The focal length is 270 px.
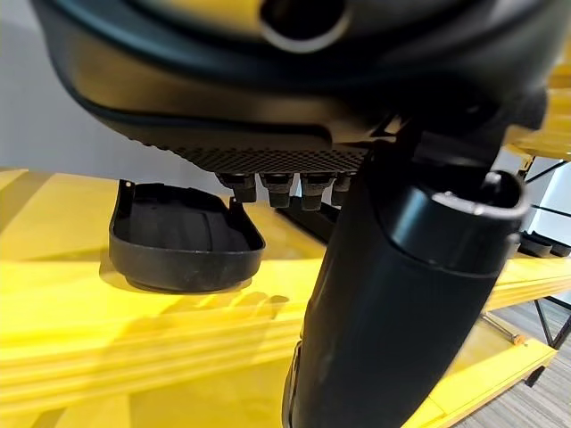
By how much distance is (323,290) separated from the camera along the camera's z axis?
3.00 inches

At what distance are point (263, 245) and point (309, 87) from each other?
0.684ft

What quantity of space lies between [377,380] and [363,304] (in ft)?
0.077

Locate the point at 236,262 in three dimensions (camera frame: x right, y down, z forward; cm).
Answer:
(-4.5, 2.6, 20.6)

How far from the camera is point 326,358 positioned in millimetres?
76

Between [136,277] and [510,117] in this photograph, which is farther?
[136,277]

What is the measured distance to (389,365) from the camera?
0.068 metres

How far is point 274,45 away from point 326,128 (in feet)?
0.067

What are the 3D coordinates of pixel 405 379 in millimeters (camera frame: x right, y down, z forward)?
(28, 38, 70)

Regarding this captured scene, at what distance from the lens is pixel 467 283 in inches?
2.21

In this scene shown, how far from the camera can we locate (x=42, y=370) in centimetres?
16.0

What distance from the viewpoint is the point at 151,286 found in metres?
0.195

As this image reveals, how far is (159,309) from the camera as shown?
186mm

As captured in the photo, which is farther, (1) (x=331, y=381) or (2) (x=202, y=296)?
(2) (x=202, y=296)

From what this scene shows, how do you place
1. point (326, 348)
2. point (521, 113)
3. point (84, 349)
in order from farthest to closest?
1. point (84, 349)
2. point (326, 348)
3. point (521, 113)

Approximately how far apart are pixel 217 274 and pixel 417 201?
17.4cm

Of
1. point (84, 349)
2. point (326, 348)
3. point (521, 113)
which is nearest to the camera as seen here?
point (521, 113)

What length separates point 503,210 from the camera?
0.052m

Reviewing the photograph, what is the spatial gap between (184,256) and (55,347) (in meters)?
0.086

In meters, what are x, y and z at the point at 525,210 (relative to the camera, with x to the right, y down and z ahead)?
(0.045, -0.004, 0.053)

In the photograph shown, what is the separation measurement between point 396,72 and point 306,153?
3.2 centimetres

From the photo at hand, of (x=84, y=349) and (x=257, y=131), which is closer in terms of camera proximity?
(x=257, y=131)

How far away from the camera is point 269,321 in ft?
0.743
